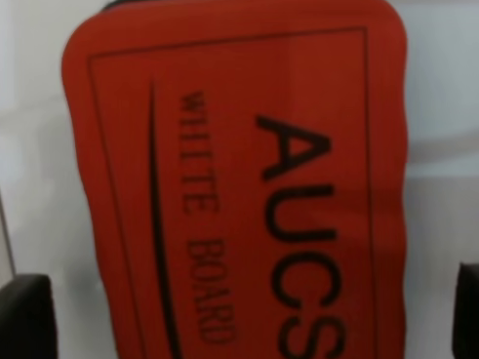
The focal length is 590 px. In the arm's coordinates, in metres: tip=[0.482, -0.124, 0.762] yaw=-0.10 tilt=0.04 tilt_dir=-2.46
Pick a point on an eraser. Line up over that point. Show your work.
Eraser: at (235, 178)
Where the gripper would land: (249, 296)
Gap right in the picture ≈ -0.003 m
Gap up in the picture ≈ 0.029 m
Picture right, in the arm's axes = (cos(yaw), sin(yaw)) = (cos(-0.10), sin(-0.10)) = (0.995, -0.100)
Picture up, in the arm's axes = (-sin(yaw), cos(yaw)) = (0.100, 0.995)
Move = gap right * picture right + gap up * picture up = -0.003 * (0.995, -0.100) + 0.029 * (0.100, 0.995) = (0.000, 0.029) m
New position = tip + move = (0.482, -0.124) + (0.000, 0.029) = (0.482, -0.095) m
Length of the move = sqrt(0.000^2 + 0.029^2) = 0.029 m
Lined up to begin with (within 0.02 m)? 0.029 >= 0.02, so no
